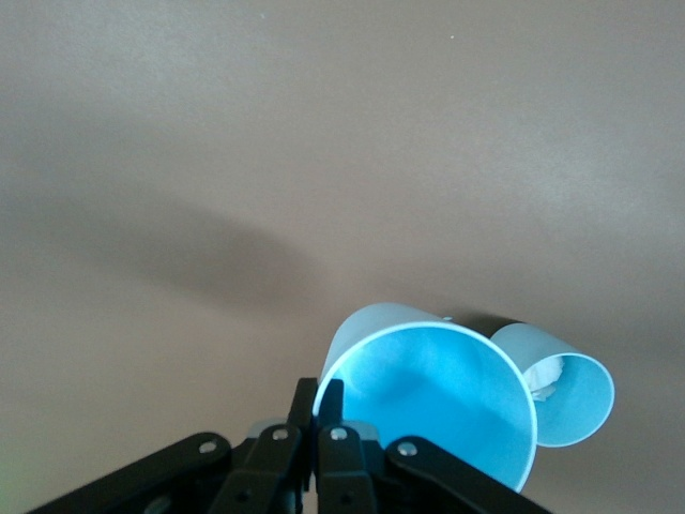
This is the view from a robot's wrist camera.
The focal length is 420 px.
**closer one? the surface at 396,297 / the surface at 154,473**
The surface at 154,473.

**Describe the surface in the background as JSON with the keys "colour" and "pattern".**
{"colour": "greyish beige", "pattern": "plain"}

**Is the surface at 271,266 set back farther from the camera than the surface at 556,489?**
No.

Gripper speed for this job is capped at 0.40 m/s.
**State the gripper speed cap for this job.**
0.40 m/s

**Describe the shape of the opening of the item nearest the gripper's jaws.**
The opening is round.

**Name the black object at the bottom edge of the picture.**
a robot gripper

